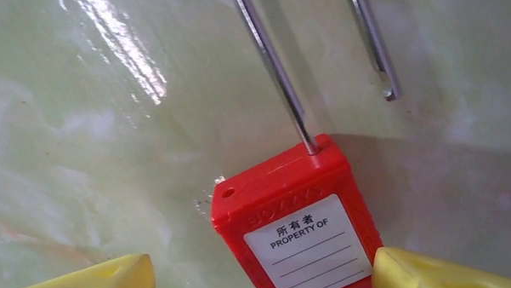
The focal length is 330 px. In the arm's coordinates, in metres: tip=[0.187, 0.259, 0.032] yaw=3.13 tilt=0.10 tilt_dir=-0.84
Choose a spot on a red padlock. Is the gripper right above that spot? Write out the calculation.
Red padlock: pixel (299, 242)
Going straight down, the gripper lands at: (263, 265)
Offset right in the picture ≈ 0.010 m
Offset up in the picture ≈ 0.007 m
Picture right, in the arm's axes = (cos(yaw), sin(yaw)) = (cos(3.13), sin(3.13)) = (-1.000, 0.012)
Picture up, in the arm's axes = (-sin(yaw), cos(yaw)) = (-0.012, -1.000)
Move = offset right × picture right + offset up × picture up = 0.010 × (-1.000, 0.012) + 0.007 × (-0.012, -1.000) = (-0.010, -0.007) m
Target = tip + move = (0.187, 0.259) + (-0.010, -0.007) = (0.177, 0.252) m
Distance to move = √((-0.010)² + (-0.007)²) = 0.012 m
Lined up (within 0.02 m)? 0.012 < 0.02, so yes
